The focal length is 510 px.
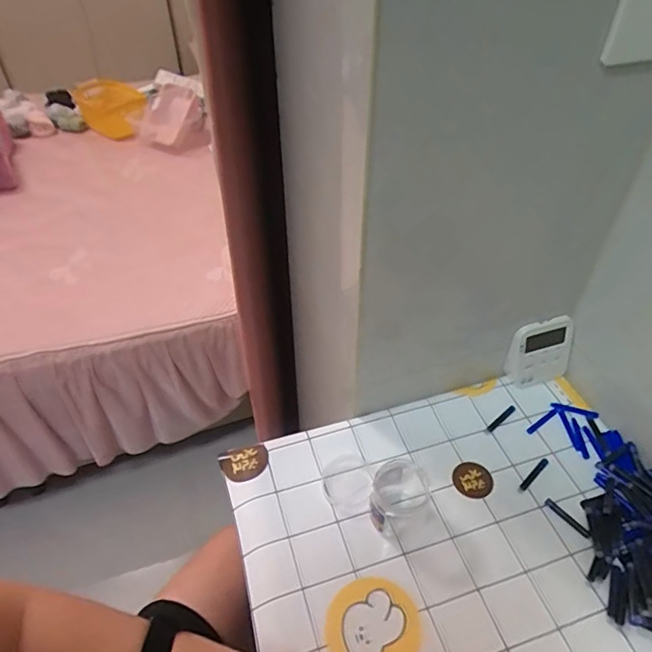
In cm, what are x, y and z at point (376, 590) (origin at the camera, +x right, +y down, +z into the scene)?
(4.5, 23.2, 45.1)

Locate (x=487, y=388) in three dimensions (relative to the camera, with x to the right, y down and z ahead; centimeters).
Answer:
(19.3, 7.4, 61.4)

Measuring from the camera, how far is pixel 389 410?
583 millimetres

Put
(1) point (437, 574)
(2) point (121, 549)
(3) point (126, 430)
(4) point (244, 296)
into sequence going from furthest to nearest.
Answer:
(2) point (121, 549) > (3) point (126, 430) > (4) point (244, 296) > (1) point (437, 574)

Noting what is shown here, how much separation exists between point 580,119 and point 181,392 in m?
0.896

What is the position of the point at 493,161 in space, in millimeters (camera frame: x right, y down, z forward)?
(148, -145, 453)

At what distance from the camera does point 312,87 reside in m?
0.605

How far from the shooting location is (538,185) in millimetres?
482

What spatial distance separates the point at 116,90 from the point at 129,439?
1098 millimetres

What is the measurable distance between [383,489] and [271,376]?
636mm

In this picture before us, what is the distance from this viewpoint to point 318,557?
0.471 metres

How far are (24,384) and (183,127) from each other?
3.276 feet

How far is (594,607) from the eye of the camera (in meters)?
0.443

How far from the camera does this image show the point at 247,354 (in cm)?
107.6

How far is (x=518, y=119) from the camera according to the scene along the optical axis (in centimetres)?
42.9

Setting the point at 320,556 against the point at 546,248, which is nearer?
the point at 320,556

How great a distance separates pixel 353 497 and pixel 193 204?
115.9 cm

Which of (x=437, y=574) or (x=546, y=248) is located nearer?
(x=437, y=574)

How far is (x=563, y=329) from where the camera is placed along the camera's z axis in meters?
0.597

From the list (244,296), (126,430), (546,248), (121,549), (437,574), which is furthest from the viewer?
(121,549)

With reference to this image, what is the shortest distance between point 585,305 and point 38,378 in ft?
2.999

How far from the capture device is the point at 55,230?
3.763ft

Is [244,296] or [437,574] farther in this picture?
[244,296]
